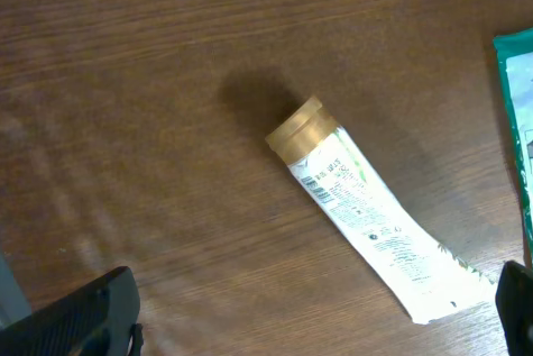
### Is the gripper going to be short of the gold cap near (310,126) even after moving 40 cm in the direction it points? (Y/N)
N.

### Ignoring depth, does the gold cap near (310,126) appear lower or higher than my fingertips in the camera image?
Higher.

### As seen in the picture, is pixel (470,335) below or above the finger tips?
Below.

